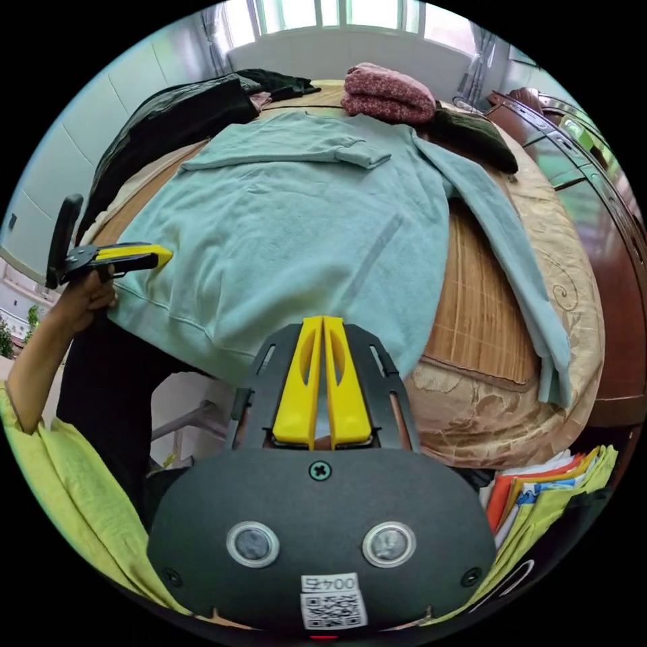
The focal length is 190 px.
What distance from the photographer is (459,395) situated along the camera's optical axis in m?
0.178

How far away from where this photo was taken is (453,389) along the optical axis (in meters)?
0.179

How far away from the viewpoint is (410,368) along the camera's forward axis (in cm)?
17.8

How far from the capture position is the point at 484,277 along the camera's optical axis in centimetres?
20.4

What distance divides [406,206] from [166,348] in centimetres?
42.2

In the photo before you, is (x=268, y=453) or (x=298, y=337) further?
(x=298, y=337)

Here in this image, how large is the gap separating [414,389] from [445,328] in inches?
3.14

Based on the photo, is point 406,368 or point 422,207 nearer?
point 406,368

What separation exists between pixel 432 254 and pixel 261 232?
23.2cm

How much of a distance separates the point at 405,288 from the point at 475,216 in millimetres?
190

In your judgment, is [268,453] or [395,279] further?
[395,279]

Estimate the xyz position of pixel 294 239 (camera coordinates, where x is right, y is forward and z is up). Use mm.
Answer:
(-36, 230, 115)

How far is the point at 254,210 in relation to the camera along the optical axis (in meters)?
0.244

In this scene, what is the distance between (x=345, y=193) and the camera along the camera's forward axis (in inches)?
9.73

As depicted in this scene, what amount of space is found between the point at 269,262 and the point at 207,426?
2.296ft

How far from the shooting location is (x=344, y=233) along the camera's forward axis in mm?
229

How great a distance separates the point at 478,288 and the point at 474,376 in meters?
0.120

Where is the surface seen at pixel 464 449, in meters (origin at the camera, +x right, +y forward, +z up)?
(0.214, 0.197, -0.184)

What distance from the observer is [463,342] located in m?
0.186

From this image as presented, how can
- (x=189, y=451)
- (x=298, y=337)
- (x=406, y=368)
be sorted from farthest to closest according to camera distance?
(x=189, y=451)
(x=406, y=368)
(x=298, y=337)

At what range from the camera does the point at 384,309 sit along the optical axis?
20.0 cm

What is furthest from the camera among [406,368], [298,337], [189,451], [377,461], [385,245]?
[189,451]

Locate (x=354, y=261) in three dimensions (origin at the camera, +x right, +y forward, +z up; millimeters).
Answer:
(40, 218, 80)
